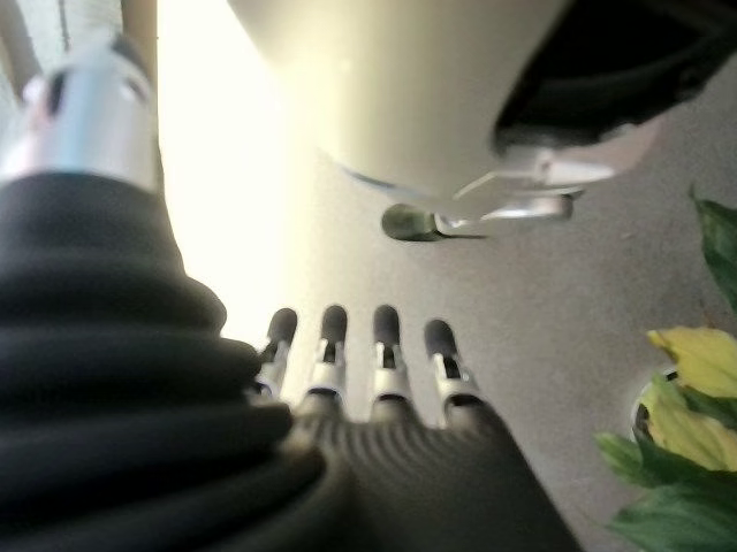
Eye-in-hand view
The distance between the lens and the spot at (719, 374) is 33.7 cm.
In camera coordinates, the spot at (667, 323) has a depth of 54.7 cm.
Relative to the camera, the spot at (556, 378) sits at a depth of 59.9 cm.
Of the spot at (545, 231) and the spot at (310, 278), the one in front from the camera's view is the spot at (545, 231).
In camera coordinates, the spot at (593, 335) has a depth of 57.7 cm.
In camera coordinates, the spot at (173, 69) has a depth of 55.6 cm.
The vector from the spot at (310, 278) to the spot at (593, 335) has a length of 50.0 cm.
